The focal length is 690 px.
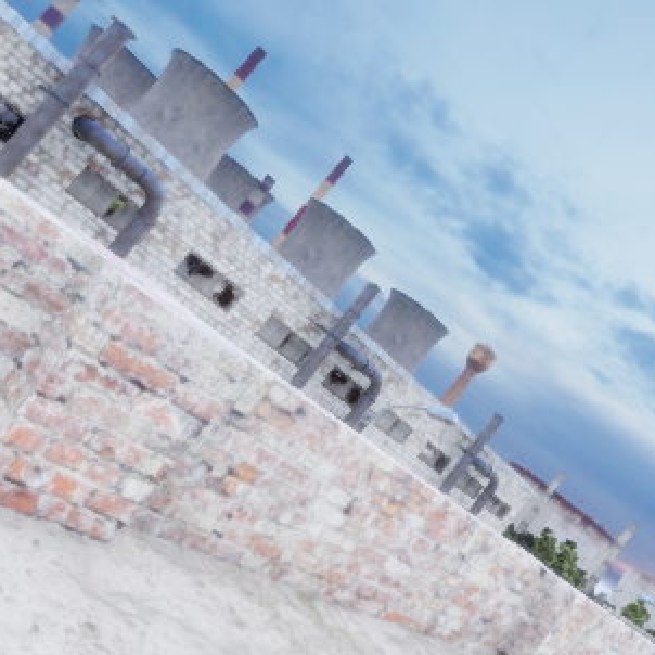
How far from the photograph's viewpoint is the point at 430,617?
444 cm

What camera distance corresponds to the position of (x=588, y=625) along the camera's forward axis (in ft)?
20.2

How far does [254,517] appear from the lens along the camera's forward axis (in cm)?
317

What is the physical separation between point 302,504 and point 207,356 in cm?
119

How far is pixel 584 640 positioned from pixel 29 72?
64.5 feet

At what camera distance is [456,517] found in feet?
13.6

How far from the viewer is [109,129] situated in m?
21.4

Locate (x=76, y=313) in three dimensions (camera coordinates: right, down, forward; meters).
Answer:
(-0.77, -0.04, 2.23)

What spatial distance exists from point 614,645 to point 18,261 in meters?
6.91

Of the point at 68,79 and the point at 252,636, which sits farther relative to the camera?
the point at 68,79

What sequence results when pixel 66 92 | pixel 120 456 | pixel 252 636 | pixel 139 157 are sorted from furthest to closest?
1. pixel 139 157
2. pixel 66 92
3. pixel 252 636
4. pixel 120 456

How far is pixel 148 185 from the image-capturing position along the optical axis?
844 inches

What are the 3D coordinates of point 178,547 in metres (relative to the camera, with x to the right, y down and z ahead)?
(-0.61, 0.92, 2.96)

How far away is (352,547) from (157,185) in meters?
19.4

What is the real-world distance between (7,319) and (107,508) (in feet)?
2.39

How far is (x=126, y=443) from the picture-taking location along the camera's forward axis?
2.39 meters

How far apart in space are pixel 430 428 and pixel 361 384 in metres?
6.35

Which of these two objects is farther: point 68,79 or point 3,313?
point 68,79

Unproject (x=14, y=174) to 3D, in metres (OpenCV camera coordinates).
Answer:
(-8.83, -4.34, 20.49)

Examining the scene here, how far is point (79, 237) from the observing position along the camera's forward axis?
7.73 ft

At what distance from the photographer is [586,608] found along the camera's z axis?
213 inches

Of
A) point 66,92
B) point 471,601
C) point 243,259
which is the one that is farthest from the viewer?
point 243,259

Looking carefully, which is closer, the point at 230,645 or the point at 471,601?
the point at 230,645
